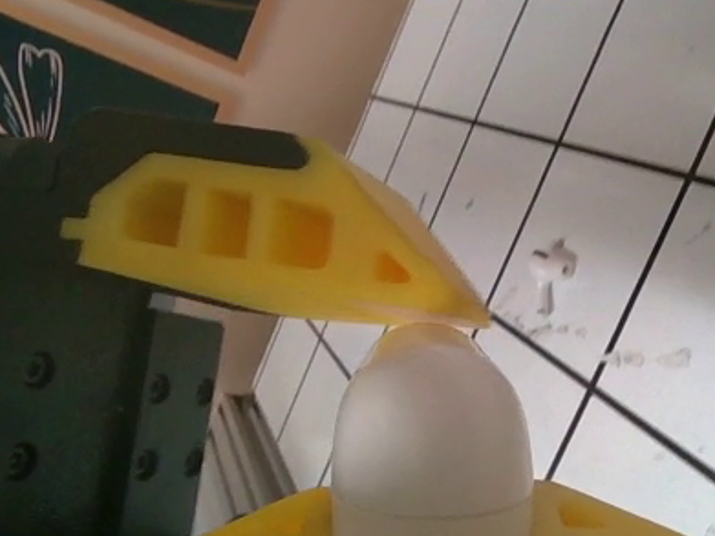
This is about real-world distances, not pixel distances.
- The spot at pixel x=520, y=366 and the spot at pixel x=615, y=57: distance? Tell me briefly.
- Around 16.7 cm, point to point.
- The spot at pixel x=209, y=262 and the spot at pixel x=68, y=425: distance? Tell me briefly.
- Around 4.9 cm, point to point.
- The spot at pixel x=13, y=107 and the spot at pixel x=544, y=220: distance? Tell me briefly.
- Around 49.5 cm, point to point.
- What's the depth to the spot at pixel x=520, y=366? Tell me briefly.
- 35.8 cm, roughly.
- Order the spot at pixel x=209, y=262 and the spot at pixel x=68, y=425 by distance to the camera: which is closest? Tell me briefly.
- Going with the spot at pixel x=209, y=262.
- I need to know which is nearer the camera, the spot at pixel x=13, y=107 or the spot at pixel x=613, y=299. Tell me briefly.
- Pretty sure it's the spot at pixel x=613, y=299.
